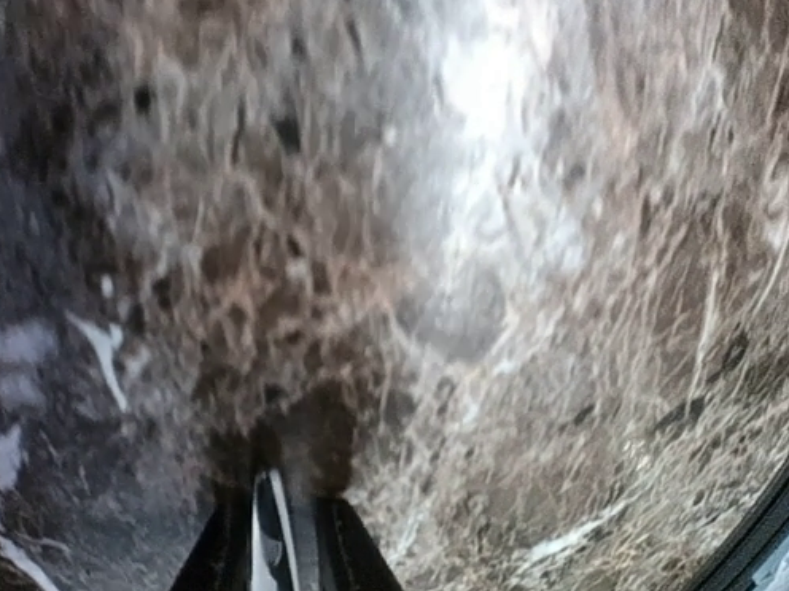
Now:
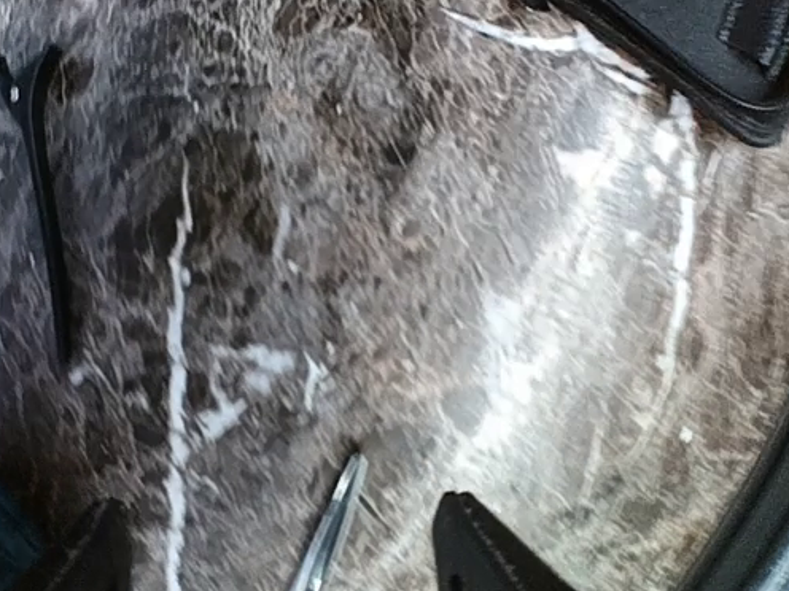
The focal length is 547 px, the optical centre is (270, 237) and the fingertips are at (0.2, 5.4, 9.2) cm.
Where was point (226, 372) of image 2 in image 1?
out of view
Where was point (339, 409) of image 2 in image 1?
[188, 396]
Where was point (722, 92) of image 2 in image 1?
out of view
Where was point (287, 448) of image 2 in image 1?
[135, 480]
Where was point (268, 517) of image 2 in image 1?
[165, 567]
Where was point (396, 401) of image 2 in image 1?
[300, 348]
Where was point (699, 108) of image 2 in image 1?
out of view
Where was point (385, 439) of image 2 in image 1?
[302, 420]
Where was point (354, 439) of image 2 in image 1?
[244, 436]
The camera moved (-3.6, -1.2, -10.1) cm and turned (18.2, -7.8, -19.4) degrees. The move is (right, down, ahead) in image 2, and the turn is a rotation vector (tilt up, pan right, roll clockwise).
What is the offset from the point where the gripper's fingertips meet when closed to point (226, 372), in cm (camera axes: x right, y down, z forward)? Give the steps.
Match in image 1: out of view, so can't triangulate
Depth ≈ 17.8 cm
Right of the camera = (x − centre x) × depth ÷ focal length = (226 − 270) × 17.8 ÷ 547 = -1.4 cm
Down from the camera = (y − centre y) × depth ÷ focal length = (372 − 237) × 17.8 ÷ 547 = 4.4 cm
Offset = (right, down, depth) − fingertips = (-1.4, 4.4, 17.8) − (0.2, 5.4, 9.2) = (-1.6, -1.0, 8.6) cm
Between the fingers? no
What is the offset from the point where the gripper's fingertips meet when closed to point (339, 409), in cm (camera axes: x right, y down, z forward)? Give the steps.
Match in image 1: (188, 396)
Lens distortion: small
With the camera's turn undone = (188, 396) rotated by (-18.2, 7.8, 19.4) degrees = (170, 572)
Parallax in x = 170 − 339 = -169 px
Pixels from centre = 170 − 270 = -100 px
Depth = (focal length × move right − pixels from centre × move ahead) ÷ parallax = (547 × (-3.6) − (-100) × (-10.1)) ÷ (-169) = (-1969.2 − 1010) ÷ (-169) = -2979.2 ÷ (-169) = 17.6 cm
Right of the camera ≈ 2.3 cm
Down from the camera ≈ 5.8 cm
Offset = (right, down, depth) − fingertips = (2.3, 5.8, 17.6) − (0.2, 5.4, 9.2) = (2.1, 0.4, 8.4) cm
Between the fingers? no
